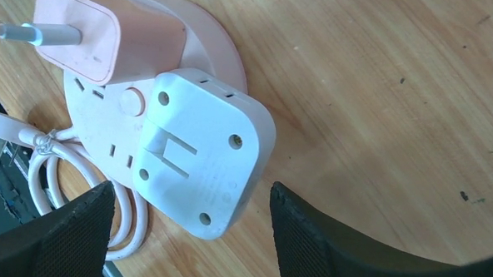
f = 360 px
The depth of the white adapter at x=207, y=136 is 140 millimeters.
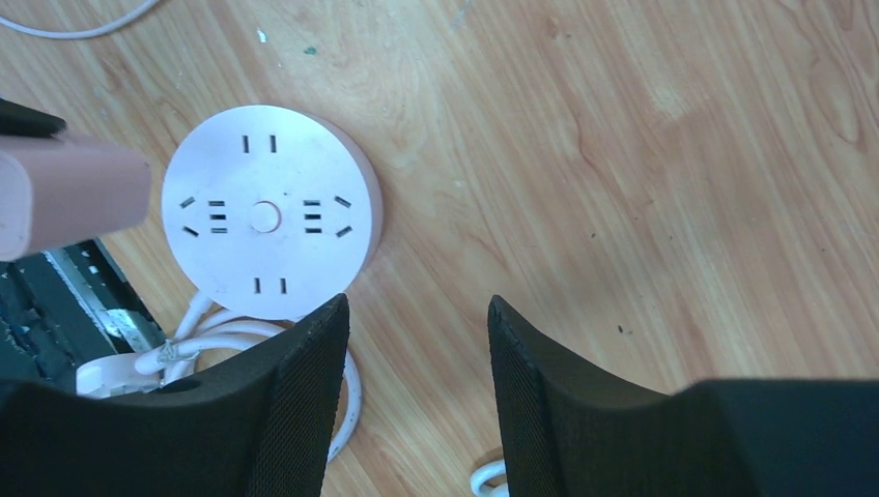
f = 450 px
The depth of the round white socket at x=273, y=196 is 203 millimeters.
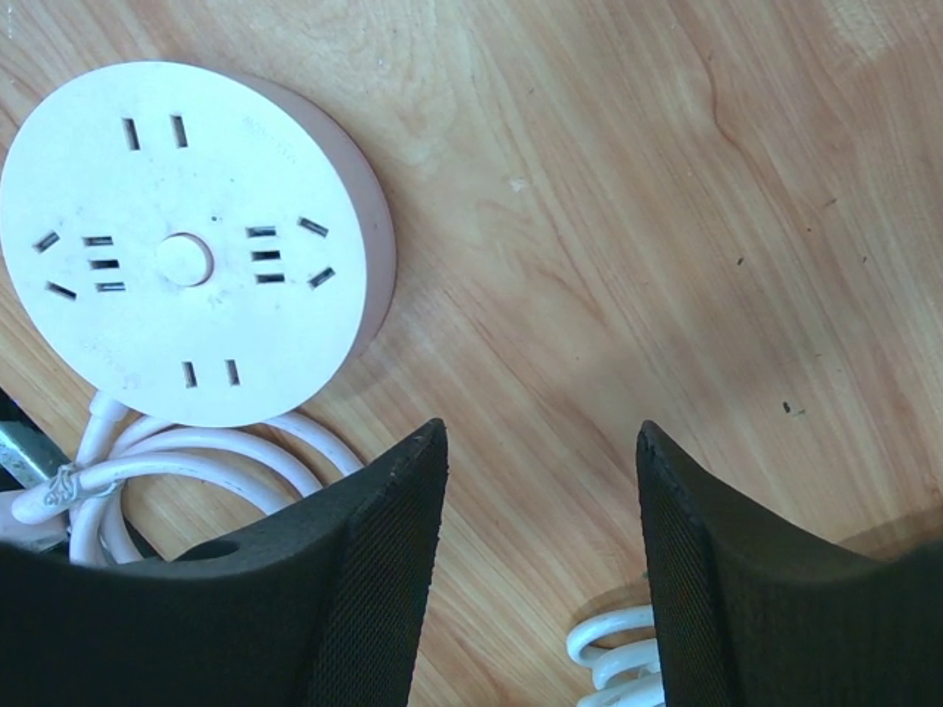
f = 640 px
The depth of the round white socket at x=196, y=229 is 169 millimeters.
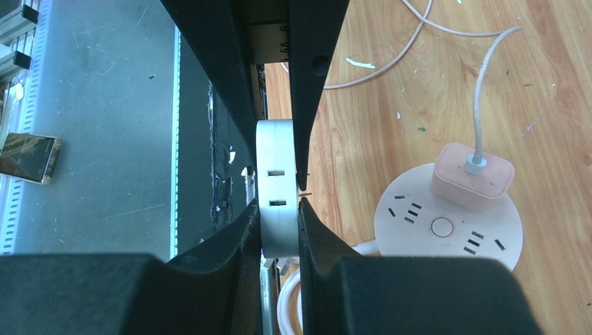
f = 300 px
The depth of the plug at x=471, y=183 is 184 millimeters.
